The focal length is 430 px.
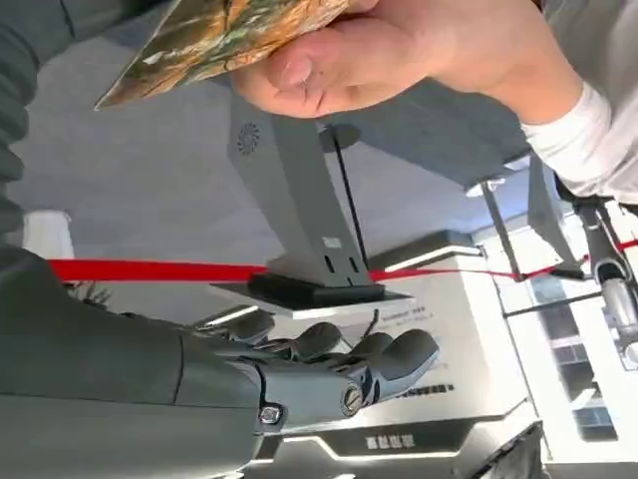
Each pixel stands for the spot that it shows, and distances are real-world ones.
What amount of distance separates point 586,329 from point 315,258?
187.63 inches

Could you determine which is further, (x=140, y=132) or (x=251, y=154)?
(x=140, y=132)

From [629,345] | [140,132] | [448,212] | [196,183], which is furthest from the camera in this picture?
[448,212]

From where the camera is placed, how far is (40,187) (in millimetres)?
2248

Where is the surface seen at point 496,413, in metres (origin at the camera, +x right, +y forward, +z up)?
(1.821, 4.423, -1.785)

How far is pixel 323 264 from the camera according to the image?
1038 mm

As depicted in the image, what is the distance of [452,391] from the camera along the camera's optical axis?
4.70 metres

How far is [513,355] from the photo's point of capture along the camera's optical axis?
16.220 feet

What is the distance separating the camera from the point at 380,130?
2477 millimetres

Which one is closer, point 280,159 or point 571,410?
point 280,159

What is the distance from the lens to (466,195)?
13.305ft

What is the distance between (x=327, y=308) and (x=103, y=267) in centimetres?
53.2

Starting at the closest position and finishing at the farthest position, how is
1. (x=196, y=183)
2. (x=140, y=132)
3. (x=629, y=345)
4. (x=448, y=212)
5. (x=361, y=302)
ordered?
(x=361, y=302) < (x=629, y=345) < (x=140, y=132) < (x=196, y=183) < (x=448, y=212)

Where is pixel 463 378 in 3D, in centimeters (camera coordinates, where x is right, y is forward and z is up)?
(154.8, 465.4, -149.9)

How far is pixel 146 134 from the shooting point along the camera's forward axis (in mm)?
1999

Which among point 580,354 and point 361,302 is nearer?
point 361,302

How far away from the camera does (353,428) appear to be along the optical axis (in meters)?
5.54

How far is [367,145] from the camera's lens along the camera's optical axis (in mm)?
2608

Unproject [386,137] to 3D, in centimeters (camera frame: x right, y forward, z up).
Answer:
(39.6, 256.8, 60.5)

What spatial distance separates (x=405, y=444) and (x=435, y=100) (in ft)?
13.65

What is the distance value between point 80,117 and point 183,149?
20.63 inches

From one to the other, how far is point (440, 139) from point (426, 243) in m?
2.66

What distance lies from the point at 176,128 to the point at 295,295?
1.38m
